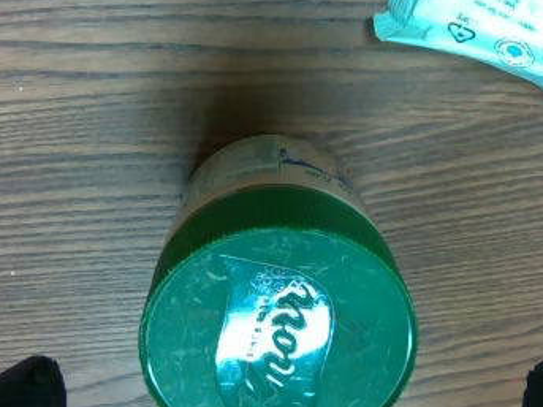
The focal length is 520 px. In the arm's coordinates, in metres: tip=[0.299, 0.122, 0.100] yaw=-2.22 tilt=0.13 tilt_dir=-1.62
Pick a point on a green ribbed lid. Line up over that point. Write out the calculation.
Green ribbed lid: at (279, 334)
Where the gripper would land: (287, 319)
Gap right in the image ≈ -0.002 m
Gap up in the image ≈ -0.004 m
Image right, in the arm's axes = (cos(yaw), sin(yaw)) = (cos(-2.22), sin(-2.22)) = (-0.605, -0.797)
Image up, in the arm's axes = (-sin(yaw), cos(yaw)) = (0.797, -0.605)
Move = gap right · image right + gap up · image up = -0.002 · (-0.605, -0.797) + (-0.004) · (0.797, -0.605) = (-0.002, 0.004) m
Goal = tip + move = (0.299, 0.122) + (-0.002, 0.004) = (0.297, 0.126) m
Length of the move = √((-0.002)² + 0.004²) = 0.004 m
Already lined up (within 0.02 m)? 0.004 < 0.02, so yes
